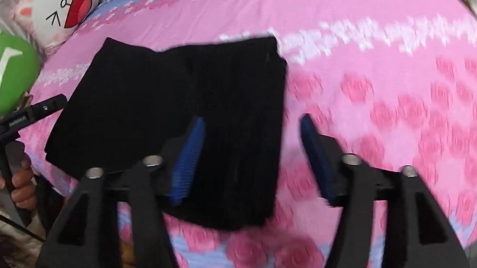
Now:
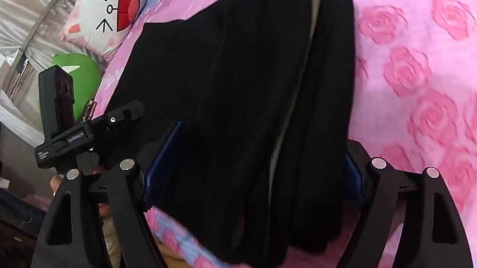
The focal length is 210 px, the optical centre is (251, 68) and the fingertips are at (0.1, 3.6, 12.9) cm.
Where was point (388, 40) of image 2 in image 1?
[306, 98]
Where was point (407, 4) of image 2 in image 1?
[325, 75]
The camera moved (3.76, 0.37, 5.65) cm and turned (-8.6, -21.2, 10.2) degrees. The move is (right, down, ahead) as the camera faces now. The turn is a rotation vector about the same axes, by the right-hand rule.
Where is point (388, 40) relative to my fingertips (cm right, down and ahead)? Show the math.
Match in image 1: (306, 98)
Lens distortion: too large to triangulate
Estimated depth ≈ 11.6 cm
Right of the camera ≈ 9.0 cm
Down from the camera ≈ -1.9 cm
From the fingertips = (right, down, depth) − fingertips = (9.0, -1.9, 11.6) − (0.1, 3.6, 12.9) = (8.9, -5.5, -1.3) cm
Is that point where the fingertips would close? no
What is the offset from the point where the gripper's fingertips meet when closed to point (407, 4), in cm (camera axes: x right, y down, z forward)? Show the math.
Match in image 1: (325, 75)
Lens distortion: too large to triangulate
Estimated depth ≈ 11.6 cm
Right of the camera ≈ 11.4 cm
Down from the camera ≈ -4.7 cm
From the fingertips = (right, down, depth) − fingertips = (11.4, -4.7, 11.6) − (0.1, 3.6, 12.9) = (11.3, -8.3, -1.3) cm
Is that point where the fingertips would close? no
